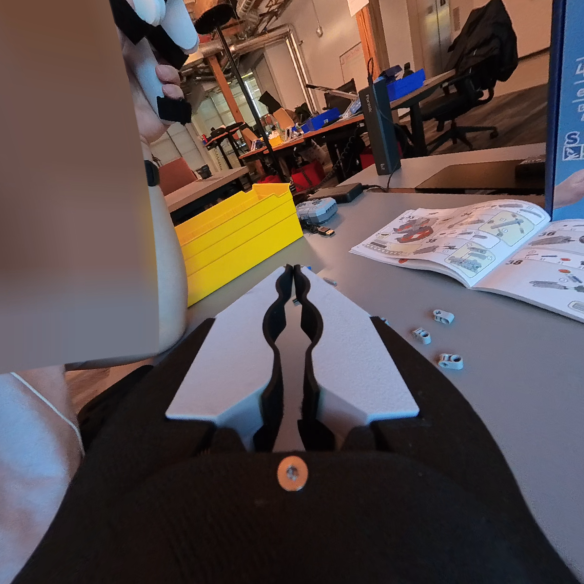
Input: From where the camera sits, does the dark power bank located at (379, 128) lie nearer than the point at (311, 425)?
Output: no
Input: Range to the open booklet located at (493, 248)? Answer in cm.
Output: It's 25.4cm away.
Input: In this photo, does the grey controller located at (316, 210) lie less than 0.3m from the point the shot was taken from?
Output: no
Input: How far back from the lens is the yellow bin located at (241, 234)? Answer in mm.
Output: Its depth is about 461mm.
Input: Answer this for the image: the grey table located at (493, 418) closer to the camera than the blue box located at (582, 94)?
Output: yes
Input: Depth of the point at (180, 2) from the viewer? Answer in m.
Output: I'd say 0.291m.
